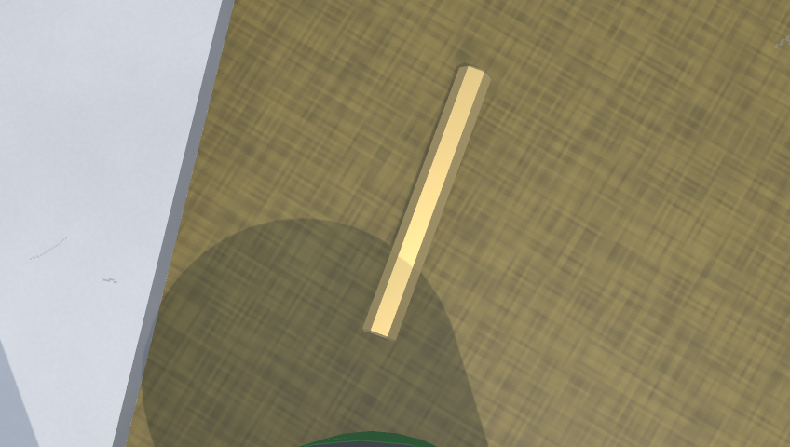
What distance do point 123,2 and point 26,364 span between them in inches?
3.19

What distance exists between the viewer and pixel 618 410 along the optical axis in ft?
0.849

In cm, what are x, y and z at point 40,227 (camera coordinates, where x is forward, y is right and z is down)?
(25.1, -7.5, 0.1)

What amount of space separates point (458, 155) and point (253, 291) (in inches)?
2.16

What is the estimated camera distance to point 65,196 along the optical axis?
9.93 inches

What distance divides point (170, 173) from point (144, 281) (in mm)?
24

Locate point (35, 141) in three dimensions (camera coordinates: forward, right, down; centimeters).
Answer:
(25.4, -7.7, -1.8)

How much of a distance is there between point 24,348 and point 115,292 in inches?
0.87

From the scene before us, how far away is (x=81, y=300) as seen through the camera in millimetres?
249

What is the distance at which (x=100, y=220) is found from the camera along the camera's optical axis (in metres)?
0.251

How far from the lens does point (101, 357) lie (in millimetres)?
247

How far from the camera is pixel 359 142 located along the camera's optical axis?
0.268 metres

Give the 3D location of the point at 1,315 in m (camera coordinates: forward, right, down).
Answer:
(0.248, -0.083, 0.019)

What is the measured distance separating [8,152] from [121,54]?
3.2 centimetres

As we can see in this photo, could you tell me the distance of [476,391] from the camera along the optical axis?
0.259m

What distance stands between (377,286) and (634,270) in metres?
0.058

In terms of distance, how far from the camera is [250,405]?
10.17 inches

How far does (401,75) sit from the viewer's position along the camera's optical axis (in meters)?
0.271
